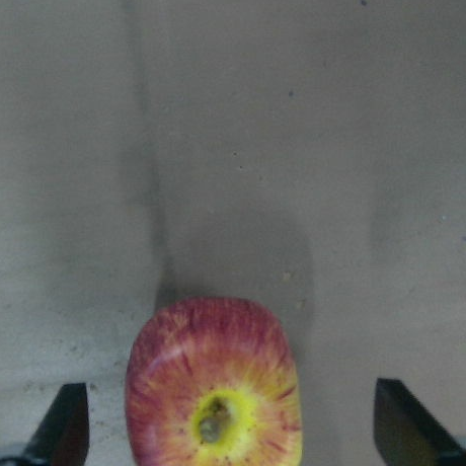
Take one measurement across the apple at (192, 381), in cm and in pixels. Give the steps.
Real size ≈ 5.5 cm
Edge pixels: (126, 381), (297, 381)
Size in pixels = 297 - 126 = 171 px
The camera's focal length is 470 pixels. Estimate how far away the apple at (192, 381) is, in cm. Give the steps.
Distance = focal length × real size / size in pixels = 470 × 5.5 / 171 = 15.1 cm
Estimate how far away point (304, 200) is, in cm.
19.8
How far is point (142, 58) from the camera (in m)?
0.19
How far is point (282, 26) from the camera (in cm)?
19.1
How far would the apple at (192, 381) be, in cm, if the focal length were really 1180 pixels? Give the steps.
Distance = focal length × real size / size in pixels = 1180 × 5.5 / 171 = 38.0 cm
